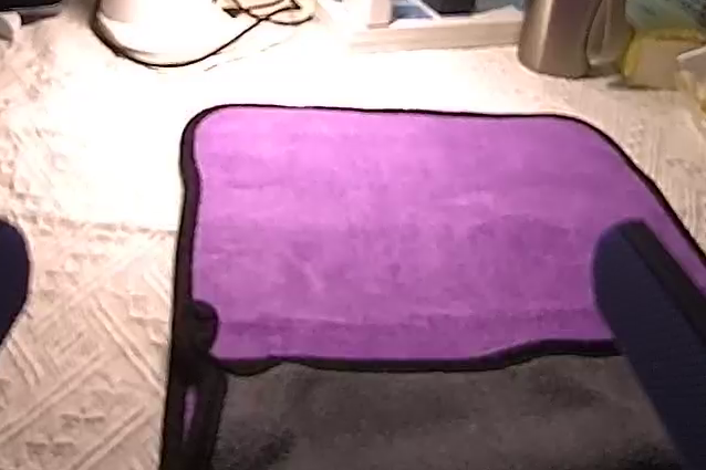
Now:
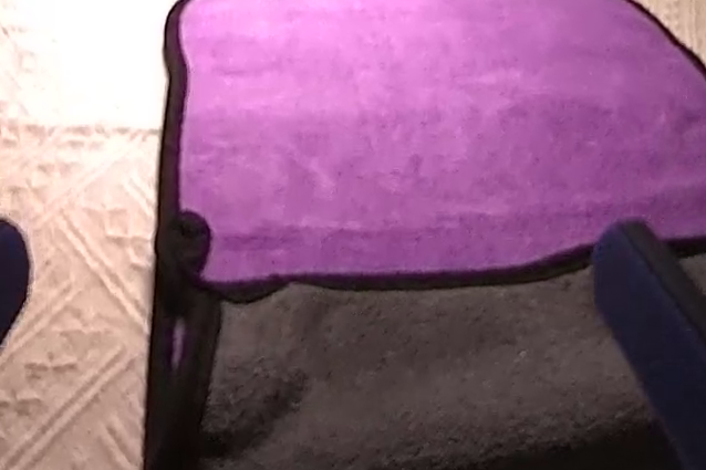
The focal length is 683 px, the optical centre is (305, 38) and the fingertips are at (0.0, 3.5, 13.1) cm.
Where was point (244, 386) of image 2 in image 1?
[245, 437]
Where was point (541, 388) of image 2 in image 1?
[486, 453]
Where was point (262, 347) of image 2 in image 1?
[260, 410]
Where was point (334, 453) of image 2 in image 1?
out of view
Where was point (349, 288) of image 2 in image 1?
[332, 368]
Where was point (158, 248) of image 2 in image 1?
[174, 329]
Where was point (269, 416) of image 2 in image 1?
[264, 462]
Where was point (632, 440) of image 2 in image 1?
out of view
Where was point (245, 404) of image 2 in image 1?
[246, 451]
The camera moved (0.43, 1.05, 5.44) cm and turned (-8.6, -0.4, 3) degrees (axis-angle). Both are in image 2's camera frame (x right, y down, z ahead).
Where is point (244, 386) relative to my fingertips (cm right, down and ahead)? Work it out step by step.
Same point in image 1: (245, 437)
Lens distortion: too large to triangulate
Estimated depth ≈ 16.8 cm
Right of the camera ≈ -1.7 cm
Down from the camera ≈ 9.5 cm
Offset = (right, down, depth) - fingertips = (-1.7, 9.5, 16.8) - (0.0, 3.5, 13.1) = (-1.7, 6.0, 3.7) cm
Between the fingers? no
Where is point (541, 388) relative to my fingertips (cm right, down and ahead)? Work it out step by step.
Same point in image 1: (486, 453)
Lens distortion: too large to triangulate
Estimated depth ≈ 17.6 cm
Right of the camera ≈ 7.1 cm
Down from the camera ≈ 10.5 cm
Offset = (right, down, depth) - fingertips = (7.1, 10.5, 17.6) - (0.0, 3.5, 13.1) = (7.1, 7.0, 4.5) cm
Between the fingers? no
